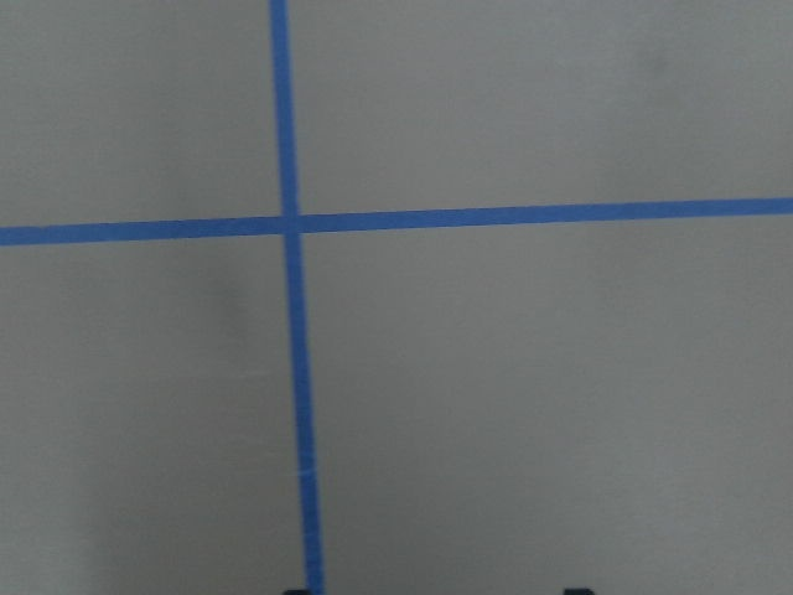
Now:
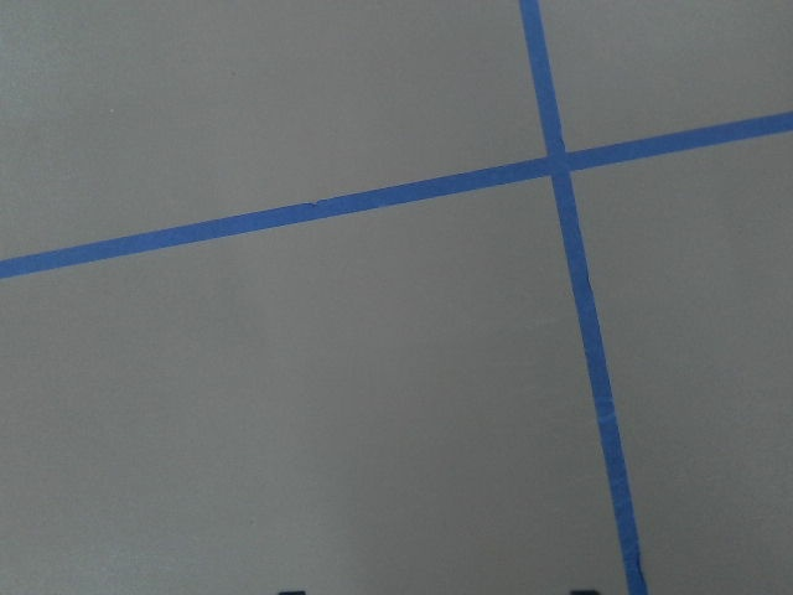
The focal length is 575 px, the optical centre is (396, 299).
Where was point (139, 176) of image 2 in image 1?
out of view
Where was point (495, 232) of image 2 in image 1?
[221, 282]
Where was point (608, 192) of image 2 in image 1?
[335, 258]
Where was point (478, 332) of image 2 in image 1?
[193, 378]
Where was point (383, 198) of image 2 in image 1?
[114, 235]
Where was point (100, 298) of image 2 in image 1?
out of view
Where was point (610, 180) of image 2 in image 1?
[337, 246]
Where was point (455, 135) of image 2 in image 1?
[194, 183]
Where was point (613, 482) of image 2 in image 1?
[307, 535]
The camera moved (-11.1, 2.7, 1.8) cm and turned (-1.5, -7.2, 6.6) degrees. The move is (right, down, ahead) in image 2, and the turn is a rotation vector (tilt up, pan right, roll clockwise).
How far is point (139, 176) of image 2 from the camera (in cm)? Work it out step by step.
In image 1: out of view, so can't triangulate
Estimated depth ~ 32.2 cm
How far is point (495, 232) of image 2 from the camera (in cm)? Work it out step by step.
In image 1: (221, 282)
Lens distortion: small
With the camera's turn undone = (221, 282) rotated by (1.5, 7.2, -6.6) degrees = (296, 283)
Parallax in x = 296 - 495 = -199 px
Pixels from centre = 296 - 396 = -100 px
Depth = (focal length * move right - pixels from centre * move ahead) / parallax = (575 * (-11.1) - (-100) * 1.8) / (-199) = (-6382.5 - (-180)) / (-199) = -6202.5 / (-199) = 31.2 cm
